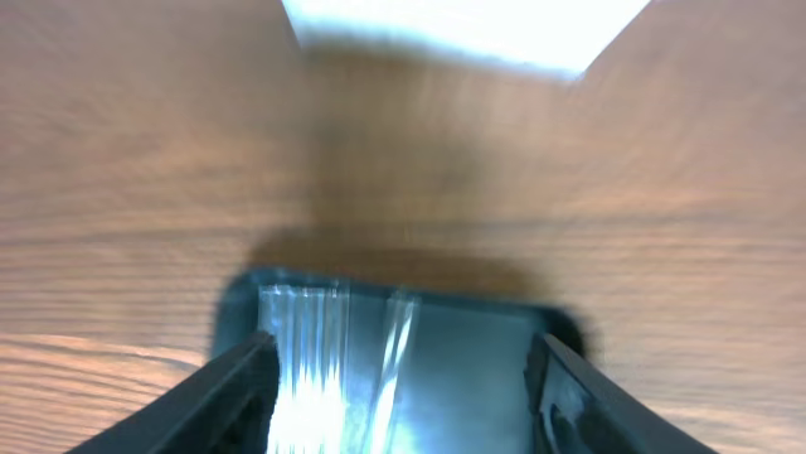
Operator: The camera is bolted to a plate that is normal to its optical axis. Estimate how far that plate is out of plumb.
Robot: ~84 degrees.
